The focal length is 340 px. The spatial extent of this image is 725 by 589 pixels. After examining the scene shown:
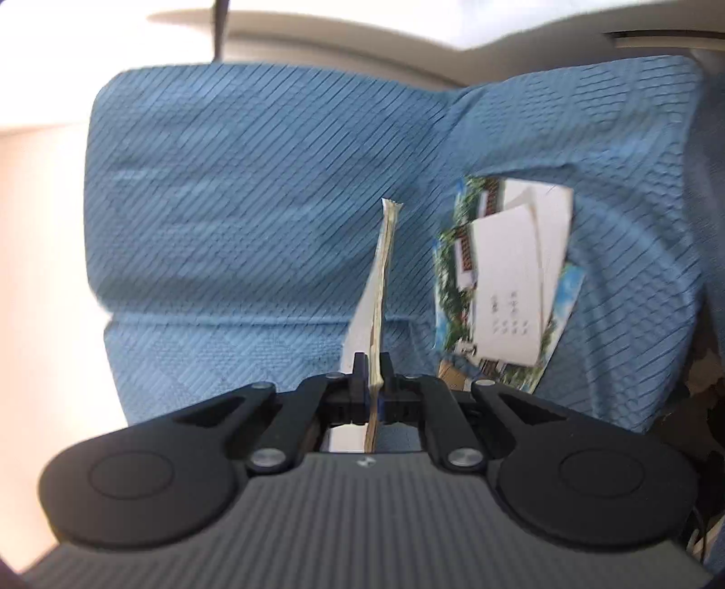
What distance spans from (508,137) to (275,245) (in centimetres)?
31.6

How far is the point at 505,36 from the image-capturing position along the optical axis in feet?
1.166

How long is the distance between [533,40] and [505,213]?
0.931ft

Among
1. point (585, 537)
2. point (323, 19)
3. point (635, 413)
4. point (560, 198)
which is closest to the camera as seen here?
point (585, 537)

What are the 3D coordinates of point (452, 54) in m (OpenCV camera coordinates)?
(0.137, -0.384, 0.449)

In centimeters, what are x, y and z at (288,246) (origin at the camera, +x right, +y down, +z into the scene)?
(-10.6, -5.3, 43.2)

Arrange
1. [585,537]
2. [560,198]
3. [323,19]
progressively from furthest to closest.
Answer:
1. [323,19]
2. [560,198]
3. [585,537]

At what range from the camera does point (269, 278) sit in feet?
1.422

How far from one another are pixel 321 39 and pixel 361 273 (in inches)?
15.03

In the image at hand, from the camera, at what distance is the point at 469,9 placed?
0.311 metres

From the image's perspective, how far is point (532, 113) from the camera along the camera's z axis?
29.6 cm

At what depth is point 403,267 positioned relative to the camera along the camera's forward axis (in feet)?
1.623

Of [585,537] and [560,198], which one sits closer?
[585,537]

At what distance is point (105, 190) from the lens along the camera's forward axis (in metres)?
0.312

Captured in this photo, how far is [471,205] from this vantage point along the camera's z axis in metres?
0.399

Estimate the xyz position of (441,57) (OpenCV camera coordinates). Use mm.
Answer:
(120, -386, 465)

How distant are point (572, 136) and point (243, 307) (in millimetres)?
434

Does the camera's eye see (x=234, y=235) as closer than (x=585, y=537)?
No

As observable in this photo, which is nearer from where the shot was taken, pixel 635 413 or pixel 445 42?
pixel 635 413

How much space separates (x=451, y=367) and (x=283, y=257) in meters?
0.269

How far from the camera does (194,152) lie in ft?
1.137

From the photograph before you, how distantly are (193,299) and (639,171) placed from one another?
0.503 m

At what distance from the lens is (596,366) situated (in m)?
0.245
